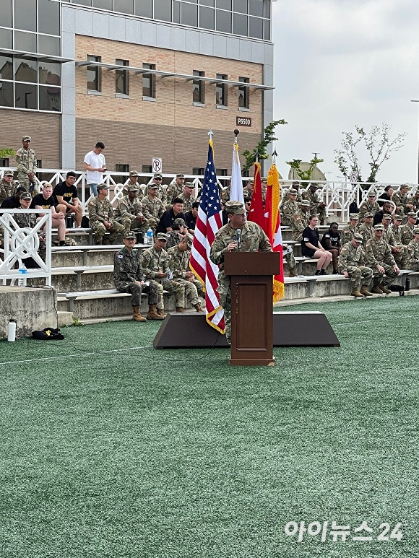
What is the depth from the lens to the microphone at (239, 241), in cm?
1086.7
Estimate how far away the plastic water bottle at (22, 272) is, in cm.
1358.6
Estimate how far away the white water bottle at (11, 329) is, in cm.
1255.5
